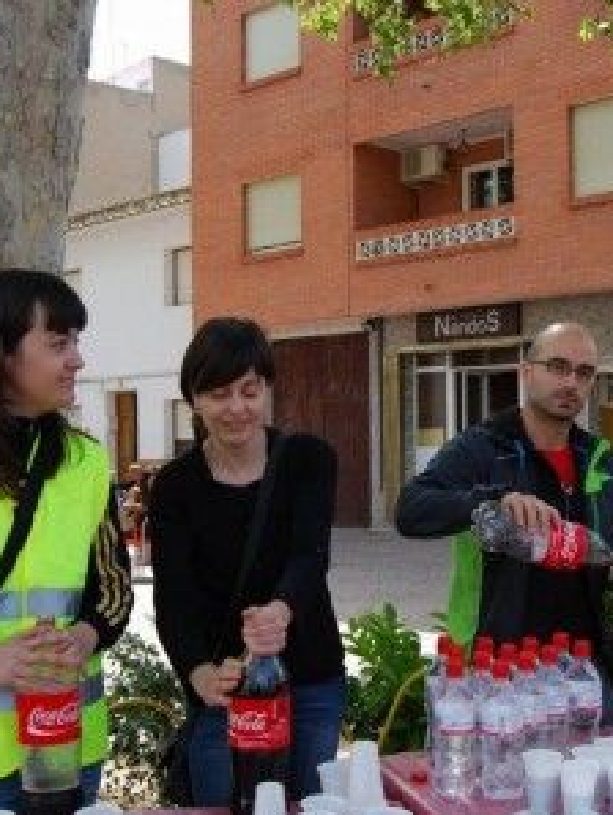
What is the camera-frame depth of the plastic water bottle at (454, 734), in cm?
268.6
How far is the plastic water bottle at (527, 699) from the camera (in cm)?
277.9
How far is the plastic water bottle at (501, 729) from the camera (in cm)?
267.6
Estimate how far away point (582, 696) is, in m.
3.10
